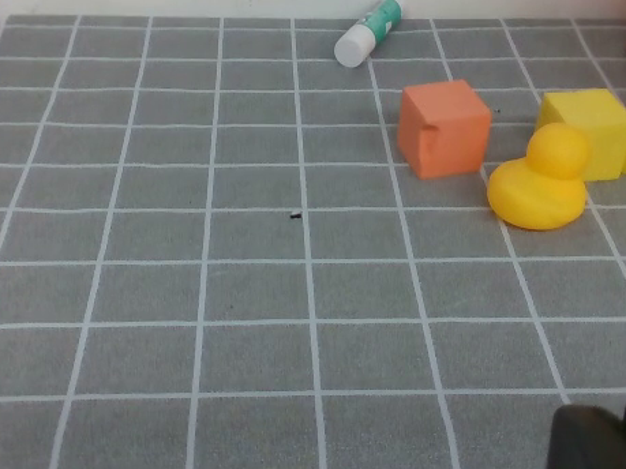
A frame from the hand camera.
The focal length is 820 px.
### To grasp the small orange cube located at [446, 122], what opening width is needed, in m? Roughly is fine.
About 0.05m, judging by the image.

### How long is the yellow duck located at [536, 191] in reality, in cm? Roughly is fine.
Roughly 5cm.

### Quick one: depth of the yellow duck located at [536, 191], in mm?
The depth is 402mm.

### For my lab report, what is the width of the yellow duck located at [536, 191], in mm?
roughly 38mm

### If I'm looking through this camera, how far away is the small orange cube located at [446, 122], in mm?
Around 424mm.

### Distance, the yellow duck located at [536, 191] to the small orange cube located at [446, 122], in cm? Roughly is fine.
~6cm

